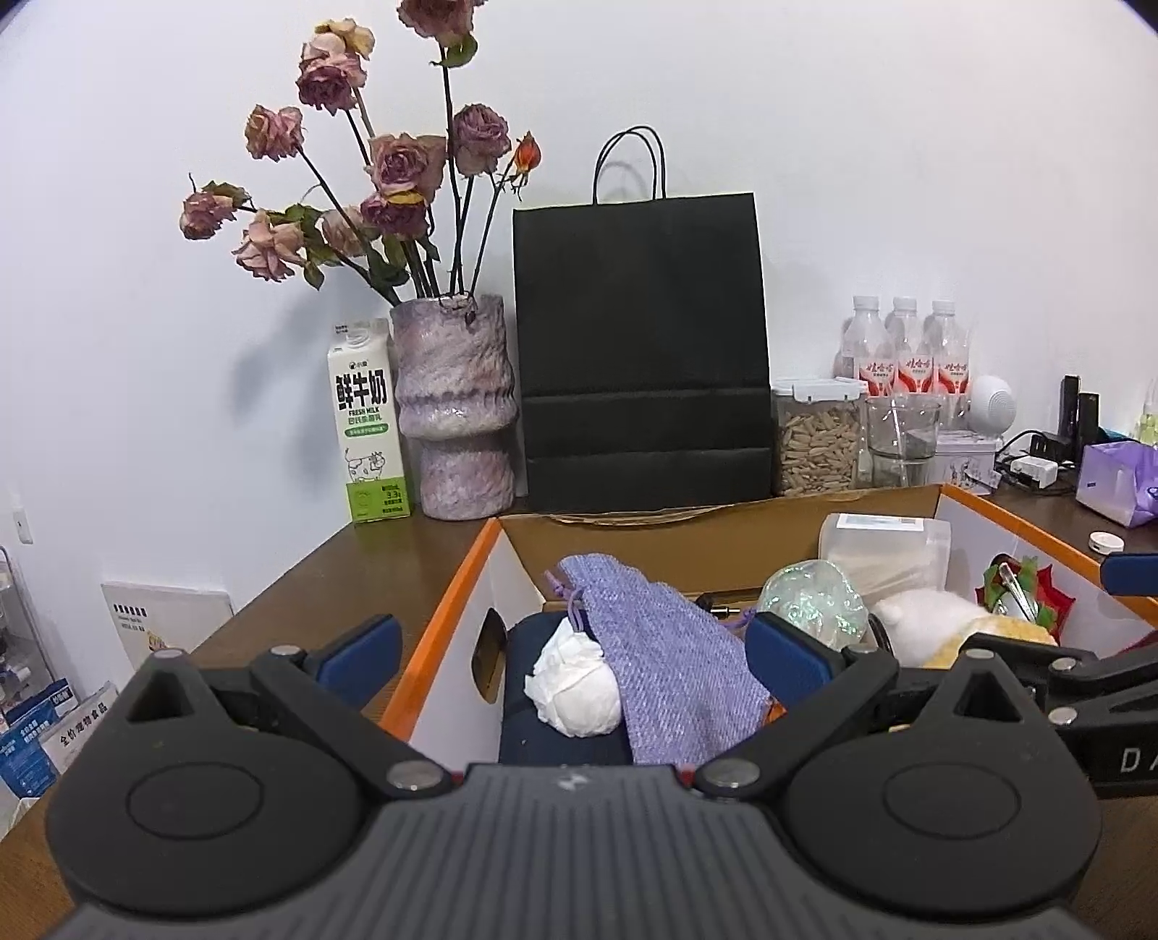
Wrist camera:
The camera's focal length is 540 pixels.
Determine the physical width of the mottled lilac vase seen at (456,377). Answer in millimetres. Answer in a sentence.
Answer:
The span of the mottled lilac vase seen at (456,377) from edge to edge is 127 millimetres.
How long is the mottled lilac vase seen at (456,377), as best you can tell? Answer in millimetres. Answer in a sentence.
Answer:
The longest side of the mottled lilac vase seen at (456,377) is approximately 240 millimetres.
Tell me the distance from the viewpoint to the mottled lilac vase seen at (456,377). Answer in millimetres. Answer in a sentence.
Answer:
From where the picture was taken, the mottled lilac vase seen at (456,377) is about 537 millimetres away.
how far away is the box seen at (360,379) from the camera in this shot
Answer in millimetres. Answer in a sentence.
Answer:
The camera sees the box seen at (360,379) at a depth of 573 millimetres.
